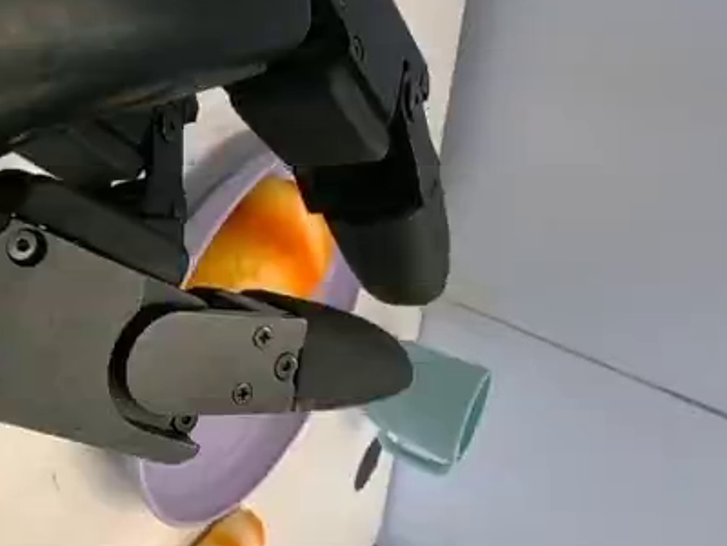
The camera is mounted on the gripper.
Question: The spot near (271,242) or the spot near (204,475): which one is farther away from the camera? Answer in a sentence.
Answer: Of the spot near (271,242) and the spot near (204,475), the one with the larger depth is the spot near (204,475).

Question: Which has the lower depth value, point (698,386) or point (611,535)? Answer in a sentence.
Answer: Between point (698,386) and point (611,535), the one closer to the camera is point (698,386).

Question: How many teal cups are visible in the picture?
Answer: Just one

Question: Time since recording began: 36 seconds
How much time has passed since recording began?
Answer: 36 seconds

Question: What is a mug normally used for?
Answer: It is used for holding drinks such as coffee or tea.

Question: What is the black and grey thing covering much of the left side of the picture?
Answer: A robotic gripper

